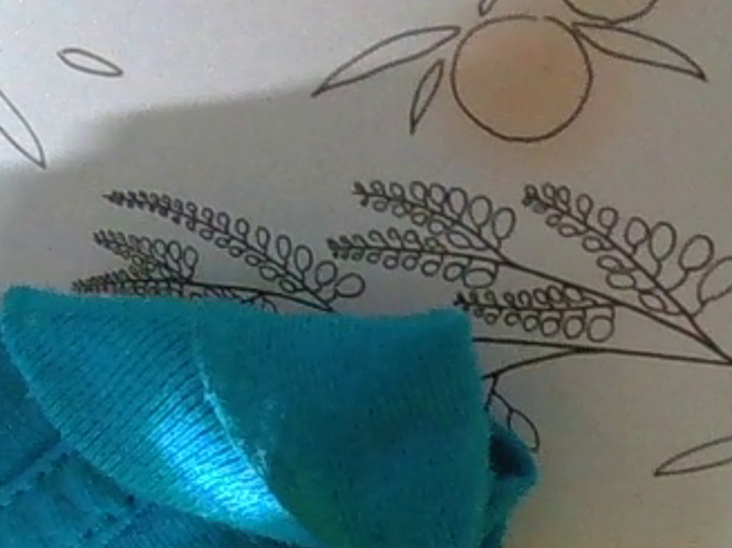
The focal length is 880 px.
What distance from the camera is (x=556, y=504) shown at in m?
0.088

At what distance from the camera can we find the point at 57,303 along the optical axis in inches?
3.15

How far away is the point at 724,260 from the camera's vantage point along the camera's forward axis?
0.071 m

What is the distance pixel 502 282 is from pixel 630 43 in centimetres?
2.4

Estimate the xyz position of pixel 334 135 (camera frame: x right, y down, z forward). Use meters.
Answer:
(-0.003, -0.013, 0.080)

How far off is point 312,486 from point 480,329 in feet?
0.074

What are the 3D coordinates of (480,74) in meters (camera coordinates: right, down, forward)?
(0.010, -0.017, 0.072)

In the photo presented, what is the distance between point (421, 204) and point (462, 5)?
0.059ft

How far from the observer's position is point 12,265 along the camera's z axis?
0.338 ft

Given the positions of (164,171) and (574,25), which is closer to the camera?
(574,25)

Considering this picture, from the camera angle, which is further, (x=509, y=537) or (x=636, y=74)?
(x=509, y=537)

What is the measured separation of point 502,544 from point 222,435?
0.036 metres

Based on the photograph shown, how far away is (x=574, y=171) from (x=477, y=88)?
0.035ft

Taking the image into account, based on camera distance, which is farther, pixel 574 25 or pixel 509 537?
pixel 509 537

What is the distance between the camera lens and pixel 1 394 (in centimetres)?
8.6

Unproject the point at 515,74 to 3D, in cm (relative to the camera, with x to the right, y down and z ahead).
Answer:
(1.2, -1.6, 7.1)

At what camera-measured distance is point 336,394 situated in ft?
0.238

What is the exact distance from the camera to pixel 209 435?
0.239 ft

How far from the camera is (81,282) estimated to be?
0.100m

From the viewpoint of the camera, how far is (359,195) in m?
0.081
